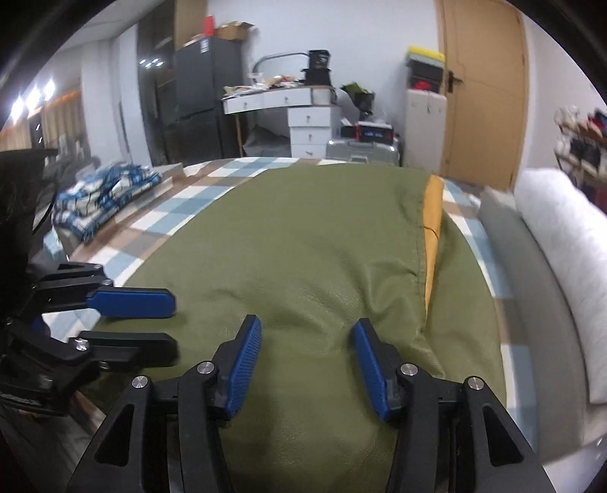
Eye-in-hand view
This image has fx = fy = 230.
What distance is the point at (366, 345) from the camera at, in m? ~0.087m
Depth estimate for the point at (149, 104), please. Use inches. ~62.6in
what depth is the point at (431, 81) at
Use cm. ~108.9cm
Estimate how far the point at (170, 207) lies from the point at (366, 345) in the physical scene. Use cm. ~42.8cm
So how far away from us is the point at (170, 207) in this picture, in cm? ~37.8cm
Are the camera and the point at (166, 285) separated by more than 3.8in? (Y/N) Y
